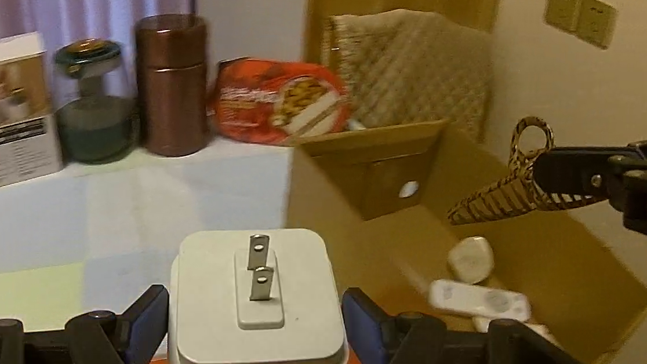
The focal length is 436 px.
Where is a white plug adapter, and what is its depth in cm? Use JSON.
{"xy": [255, 332], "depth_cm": 12.7}
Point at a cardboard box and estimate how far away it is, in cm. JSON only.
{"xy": [391, 170], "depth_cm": 49.3}
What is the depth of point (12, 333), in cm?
8.2
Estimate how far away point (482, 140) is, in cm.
96.6
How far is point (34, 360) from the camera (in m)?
0.085
